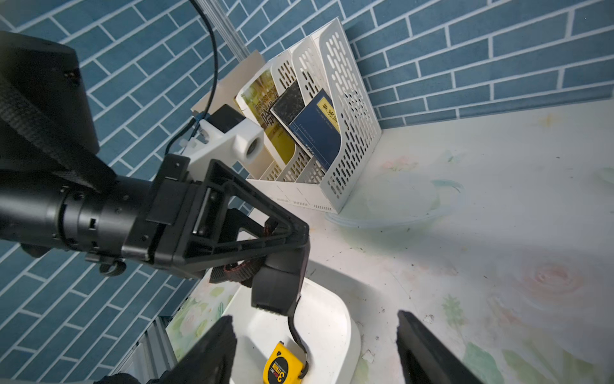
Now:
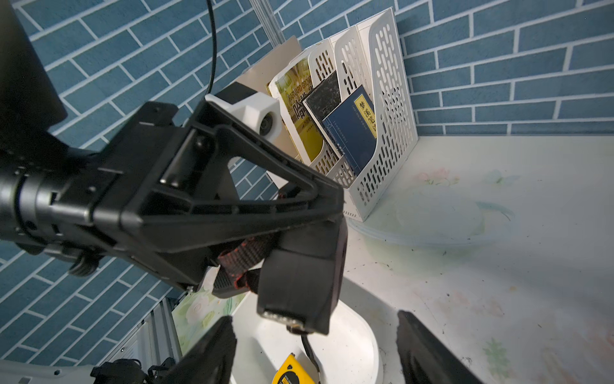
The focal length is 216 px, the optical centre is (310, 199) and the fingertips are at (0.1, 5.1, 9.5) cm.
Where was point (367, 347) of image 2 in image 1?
[346, 323]
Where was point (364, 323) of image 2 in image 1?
[342, 302]
